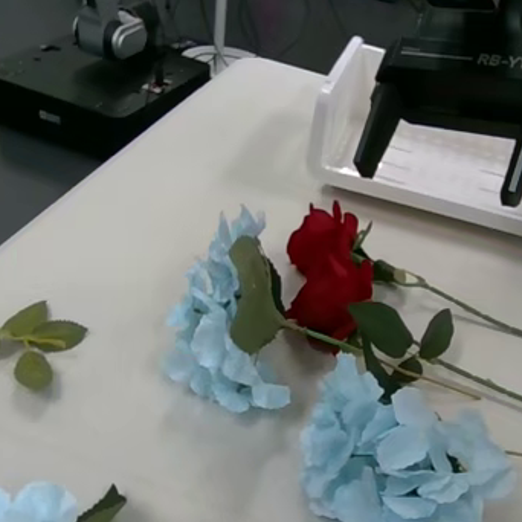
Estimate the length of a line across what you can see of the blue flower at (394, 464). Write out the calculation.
Real size ≈ 12.9 cm
Edges: (308, 424), (482, 505)
Apparent size = √((482 - 308)² + (505 - 424)²) = 192 px
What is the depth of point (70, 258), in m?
0.59
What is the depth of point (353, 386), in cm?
40.4
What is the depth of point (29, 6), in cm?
309.0
